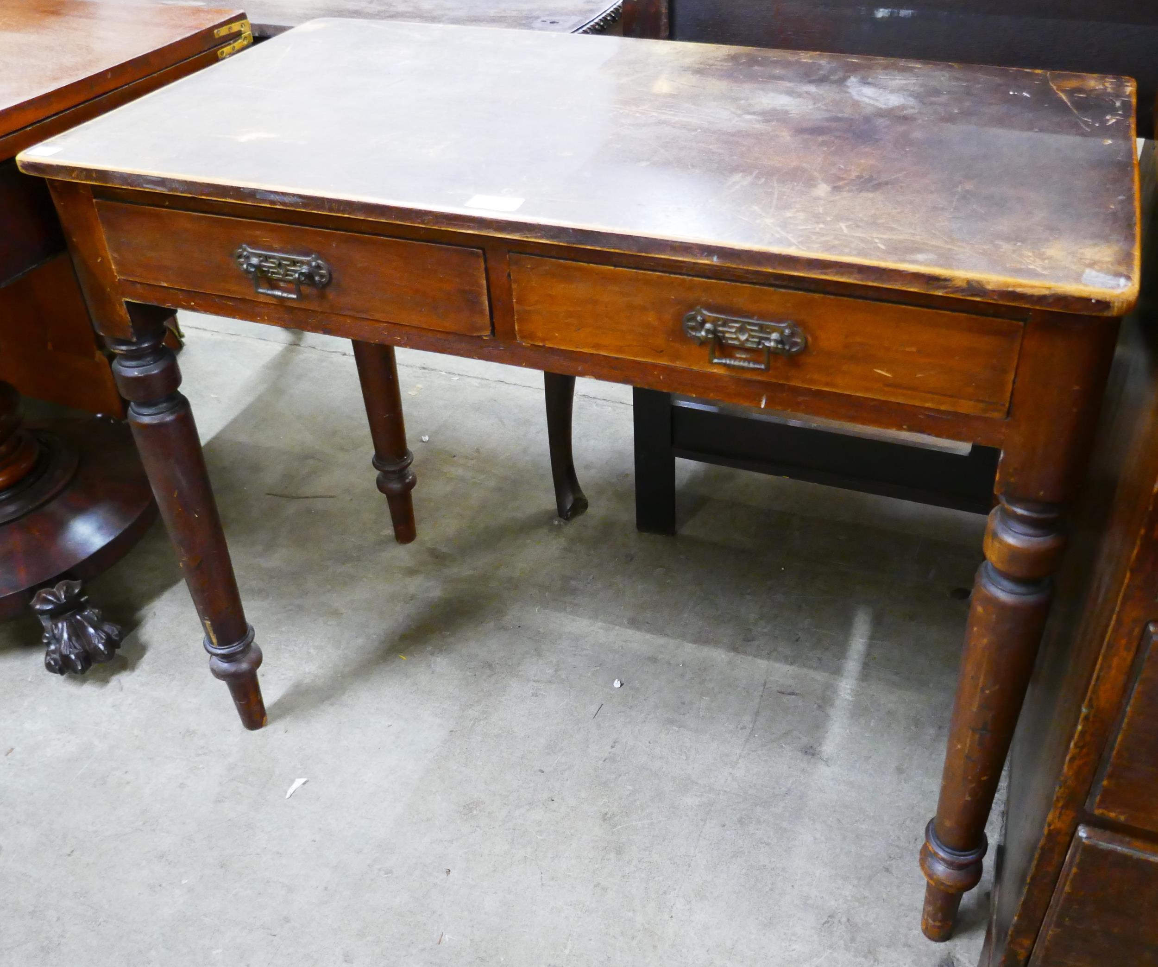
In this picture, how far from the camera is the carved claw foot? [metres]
2.10 meters
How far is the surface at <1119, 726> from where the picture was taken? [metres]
1.38 meters
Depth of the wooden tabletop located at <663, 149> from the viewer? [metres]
1.54 meters
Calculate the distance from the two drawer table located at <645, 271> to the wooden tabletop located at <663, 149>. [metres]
0.17 meters
